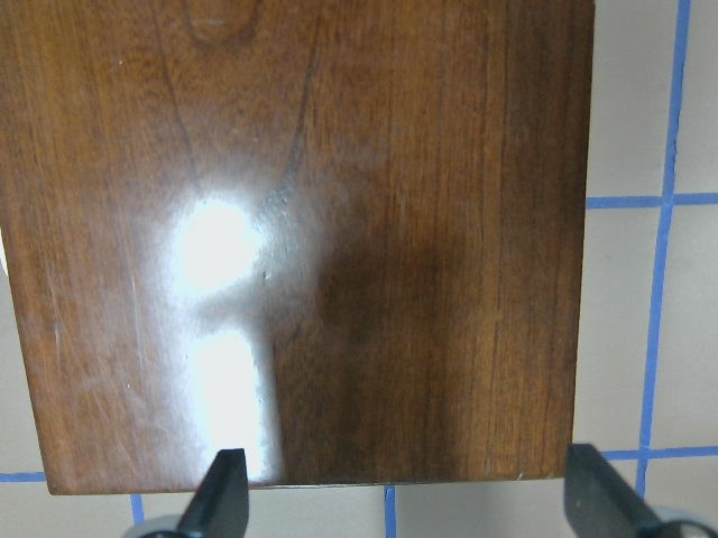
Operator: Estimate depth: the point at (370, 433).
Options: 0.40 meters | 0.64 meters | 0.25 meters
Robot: 0.25 meters
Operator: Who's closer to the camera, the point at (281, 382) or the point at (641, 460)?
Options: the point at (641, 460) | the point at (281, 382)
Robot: the point at (281, 382)
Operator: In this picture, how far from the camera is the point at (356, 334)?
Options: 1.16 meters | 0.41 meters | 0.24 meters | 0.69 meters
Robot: 0.24 meters
